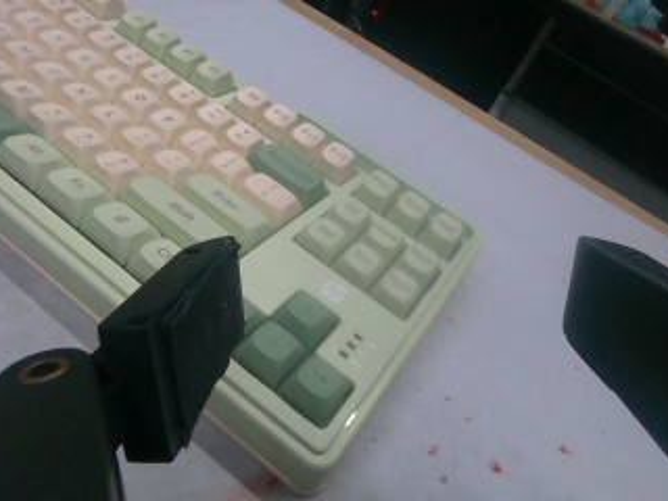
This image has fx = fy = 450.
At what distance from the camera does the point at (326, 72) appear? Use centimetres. 38.8 cm
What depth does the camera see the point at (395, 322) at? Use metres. 0.176 m
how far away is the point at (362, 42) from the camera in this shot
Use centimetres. 52.7 cm
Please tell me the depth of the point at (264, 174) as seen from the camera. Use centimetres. 20.3 cm
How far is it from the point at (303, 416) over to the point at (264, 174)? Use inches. 4.2 in
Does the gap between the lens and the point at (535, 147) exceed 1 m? Nope
